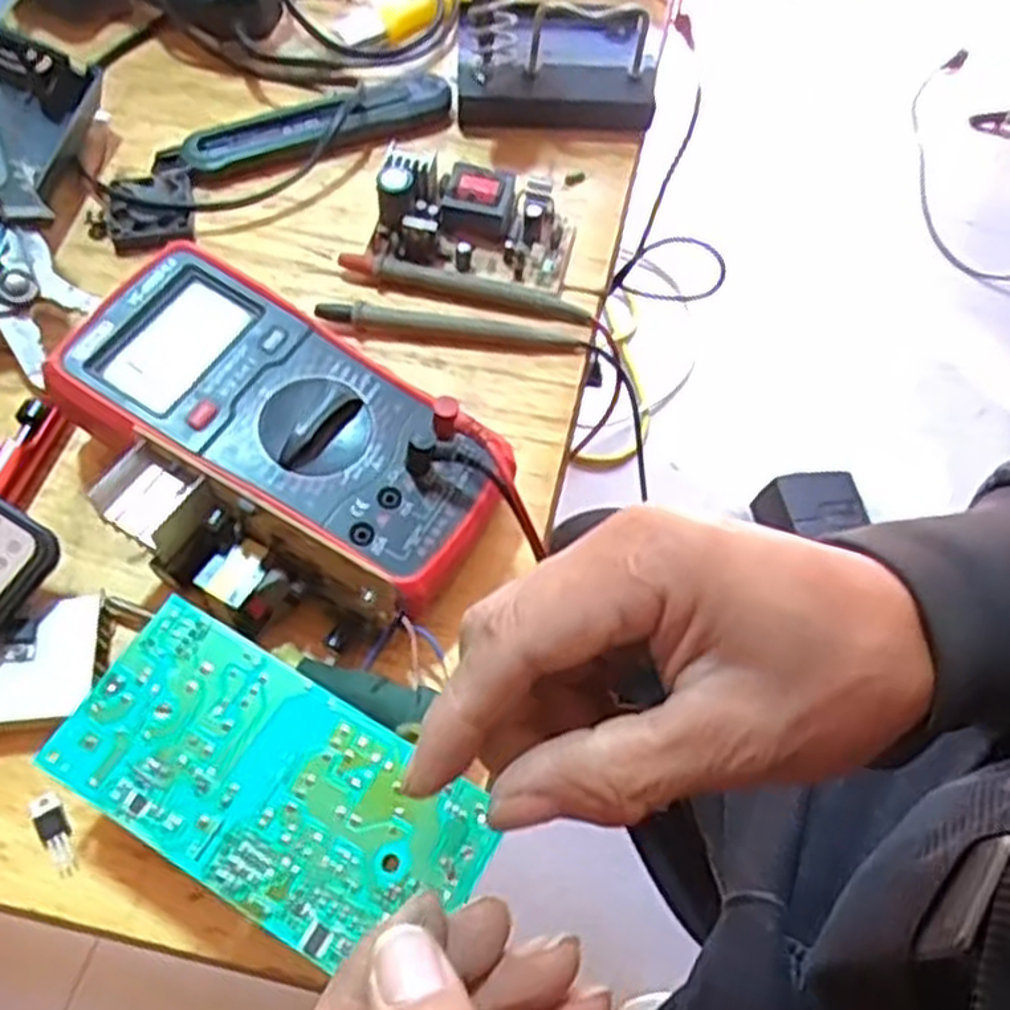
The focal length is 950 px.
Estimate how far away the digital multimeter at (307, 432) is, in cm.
39.4
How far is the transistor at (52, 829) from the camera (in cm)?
34.3
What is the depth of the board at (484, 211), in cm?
47.5
